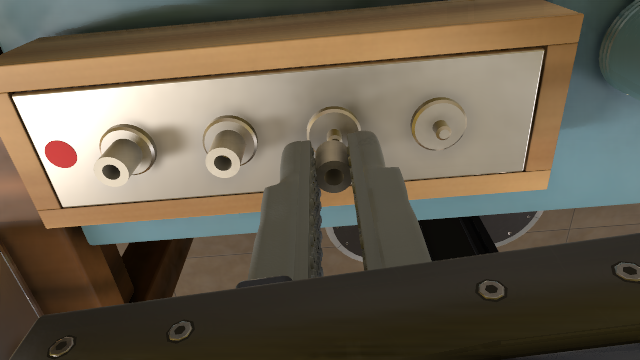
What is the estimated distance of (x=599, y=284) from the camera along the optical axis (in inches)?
2.61

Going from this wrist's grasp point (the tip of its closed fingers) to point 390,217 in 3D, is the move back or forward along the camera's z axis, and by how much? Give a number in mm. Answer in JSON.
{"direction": "back", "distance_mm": 54}

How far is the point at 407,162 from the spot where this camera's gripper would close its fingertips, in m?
0.043

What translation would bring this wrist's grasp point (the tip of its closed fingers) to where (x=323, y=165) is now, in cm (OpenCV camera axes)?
(-0.3, 0.2, -1.3)

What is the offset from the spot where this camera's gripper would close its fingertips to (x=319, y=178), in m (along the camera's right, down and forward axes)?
(-0.005, 0.007, -0.010)

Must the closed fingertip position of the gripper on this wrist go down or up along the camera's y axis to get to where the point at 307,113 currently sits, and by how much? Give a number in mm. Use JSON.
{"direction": "up", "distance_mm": 20}

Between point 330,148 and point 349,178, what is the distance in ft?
0.044

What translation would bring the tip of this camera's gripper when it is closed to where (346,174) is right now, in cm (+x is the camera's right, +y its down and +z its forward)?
(0.4, 0.6, -1.1)

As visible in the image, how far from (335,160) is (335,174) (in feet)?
0.040

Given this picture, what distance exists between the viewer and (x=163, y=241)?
497 millimetres

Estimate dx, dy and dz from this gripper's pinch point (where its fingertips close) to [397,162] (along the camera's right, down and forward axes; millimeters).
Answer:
(29, 0, 28)

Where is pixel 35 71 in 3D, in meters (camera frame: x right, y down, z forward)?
(-0.109, -0.041, 0.168)

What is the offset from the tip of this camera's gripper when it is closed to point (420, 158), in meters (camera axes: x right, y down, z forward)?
(0.039, -0.002, 0.027)

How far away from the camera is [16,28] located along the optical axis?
0.689 feet

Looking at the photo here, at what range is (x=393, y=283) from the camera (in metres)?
0.074

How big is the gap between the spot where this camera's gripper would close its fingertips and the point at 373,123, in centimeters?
3.0

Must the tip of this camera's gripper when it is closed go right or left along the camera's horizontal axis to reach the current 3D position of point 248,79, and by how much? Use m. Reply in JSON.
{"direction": "left", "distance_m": 0.032}

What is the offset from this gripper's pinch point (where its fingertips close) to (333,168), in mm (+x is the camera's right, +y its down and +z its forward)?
(0, 3, -12)

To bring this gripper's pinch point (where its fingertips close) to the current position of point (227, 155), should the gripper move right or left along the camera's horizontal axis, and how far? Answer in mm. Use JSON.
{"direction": "left", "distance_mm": 39}

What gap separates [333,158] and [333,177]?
11 millimetres
